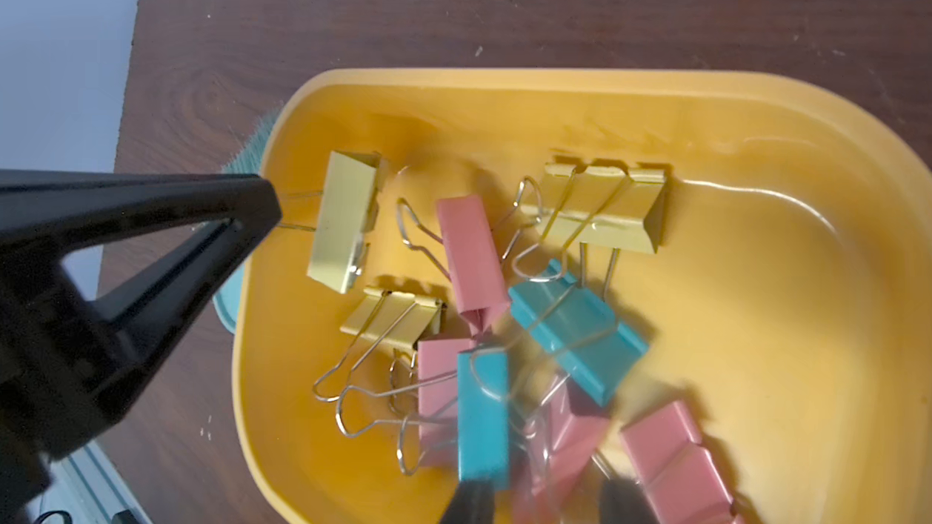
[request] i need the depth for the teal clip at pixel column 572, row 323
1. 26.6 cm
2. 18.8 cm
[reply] 2
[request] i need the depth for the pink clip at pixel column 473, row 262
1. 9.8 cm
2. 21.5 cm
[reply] 2
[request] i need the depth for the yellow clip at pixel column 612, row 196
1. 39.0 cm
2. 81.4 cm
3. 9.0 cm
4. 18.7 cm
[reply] 4
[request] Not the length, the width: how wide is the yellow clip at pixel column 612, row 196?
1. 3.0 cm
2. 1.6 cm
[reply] 1
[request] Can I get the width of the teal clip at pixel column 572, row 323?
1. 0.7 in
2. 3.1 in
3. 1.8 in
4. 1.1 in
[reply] 4
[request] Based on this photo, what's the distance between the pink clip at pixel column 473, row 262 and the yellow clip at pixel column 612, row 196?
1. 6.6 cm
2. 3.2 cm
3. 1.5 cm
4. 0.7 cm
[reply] 1
